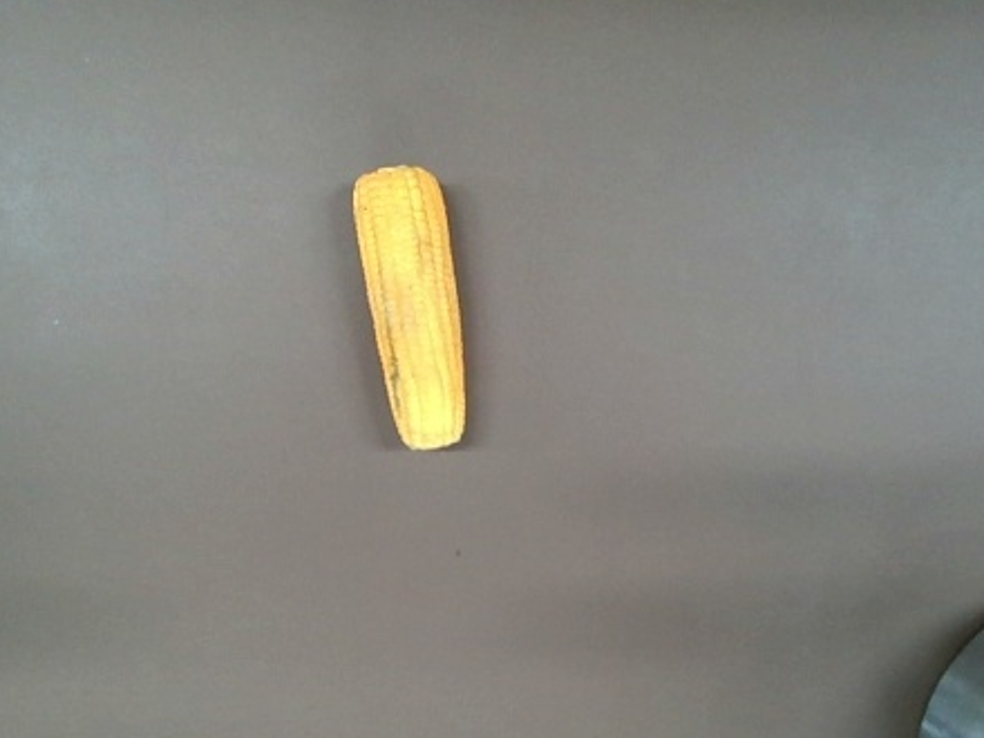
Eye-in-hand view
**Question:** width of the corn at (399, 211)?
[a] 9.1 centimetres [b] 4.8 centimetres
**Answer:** b

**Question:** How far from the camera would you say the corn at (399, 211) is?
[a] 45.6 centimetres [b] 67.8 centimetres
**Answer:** a

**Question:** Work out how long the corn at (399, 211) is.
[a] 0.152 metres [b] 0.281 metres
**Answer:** a

